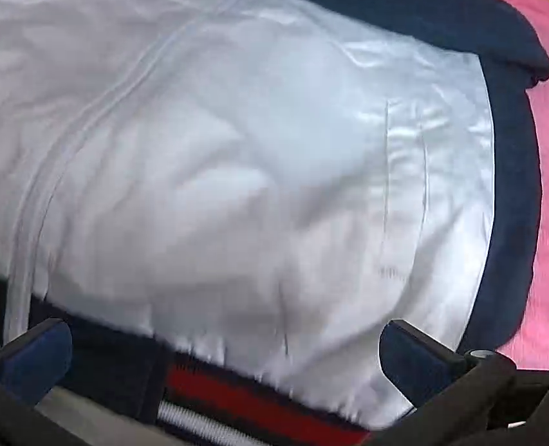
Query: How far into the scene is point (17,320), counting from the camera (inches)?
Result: Roughly 7.4 in from the viewpoint.
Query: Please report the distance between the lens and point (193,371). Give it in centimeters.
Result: I'd say 19.5 cm.
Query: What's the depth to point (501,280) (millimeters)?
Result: 190 mm.
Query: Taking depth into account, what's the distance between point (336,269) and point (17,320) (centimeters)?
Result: Roughly 13.8 cm in a straight line.
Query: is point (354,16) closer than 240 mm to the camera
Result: No
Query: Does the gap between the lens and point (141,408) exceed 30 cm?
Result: No
